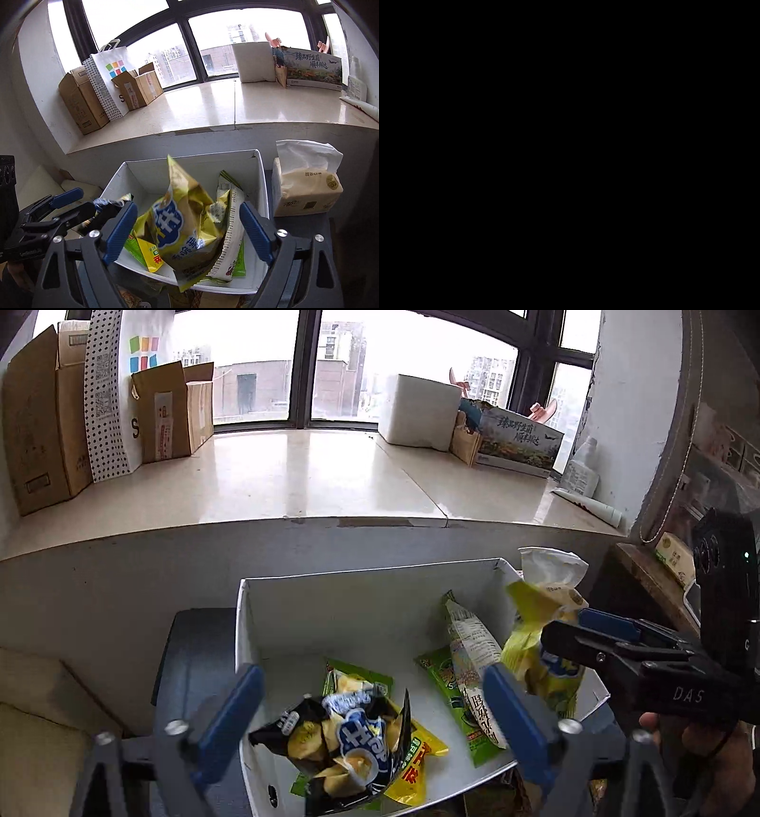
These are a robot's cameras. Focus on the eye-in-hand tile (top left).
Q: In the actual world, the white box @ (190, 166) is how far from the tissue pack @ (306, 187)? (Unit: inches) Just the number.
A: 8.5
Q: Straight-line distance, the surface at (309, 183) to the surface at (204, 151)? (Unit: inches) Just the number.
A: 9.6
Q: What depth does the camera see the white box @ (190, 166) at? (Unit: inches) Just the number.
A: 10.9
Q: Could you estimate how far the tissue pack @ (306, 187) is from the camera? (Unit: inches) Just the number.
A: 6.9
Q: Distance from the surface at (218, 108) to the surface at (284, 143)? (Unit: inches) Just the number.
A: 8.8
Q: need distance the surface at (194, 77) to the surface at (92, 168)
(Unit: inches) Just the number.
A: 29.6
